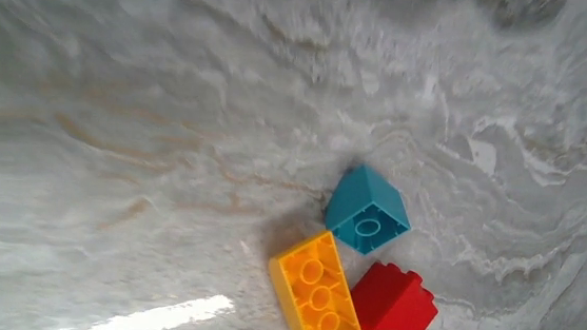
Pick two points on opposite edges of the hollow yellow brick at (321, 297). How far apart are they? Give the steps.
Physical span ≈ 3.5 cm
Endpoints: (284, 311), (348, 287)
Apparent span = √((348 − 284)² + (311 − 287)²) = 68 px
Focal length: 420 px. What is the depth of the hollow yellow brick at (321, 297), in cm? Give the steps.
Distance from the camera = focal length × physical span ÷ apparent span = 420 × 3.5 ÷ 68 = 21.6 cm
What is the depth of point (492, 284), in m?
0.304
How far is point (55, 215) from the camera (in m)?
0.170
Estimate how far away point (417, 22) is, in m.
0.238
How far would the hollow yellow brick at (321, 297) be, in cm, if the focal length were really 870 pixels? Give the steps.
Distance from the camera = focal length × physical span ÷ apparent span = 870 × 3.5 ÷ 68 = 44.8 cm
